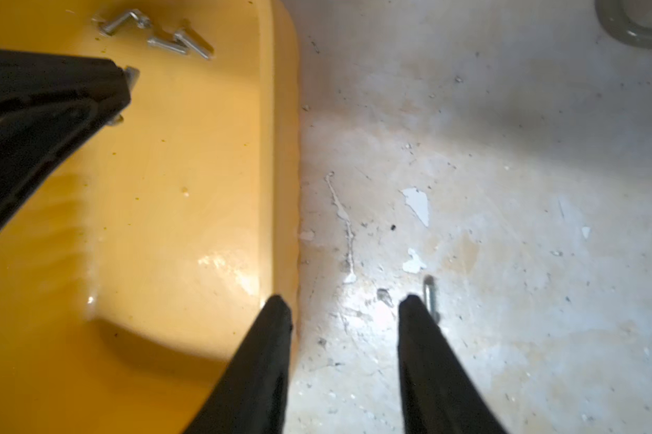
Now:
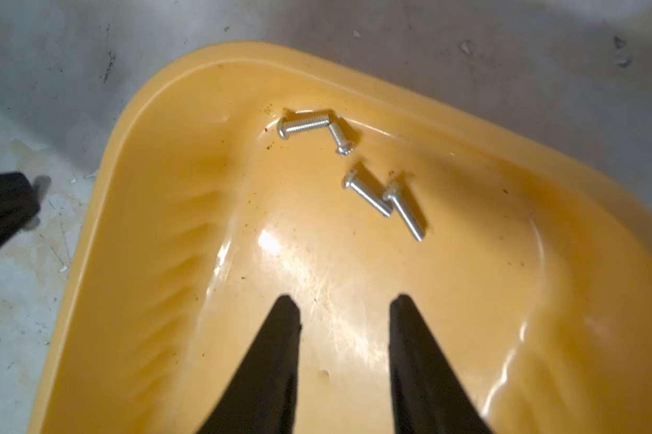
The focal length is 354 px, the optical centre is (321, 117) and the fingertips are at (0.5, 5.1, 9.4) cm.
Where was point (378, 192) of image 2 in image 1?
[169, 38]
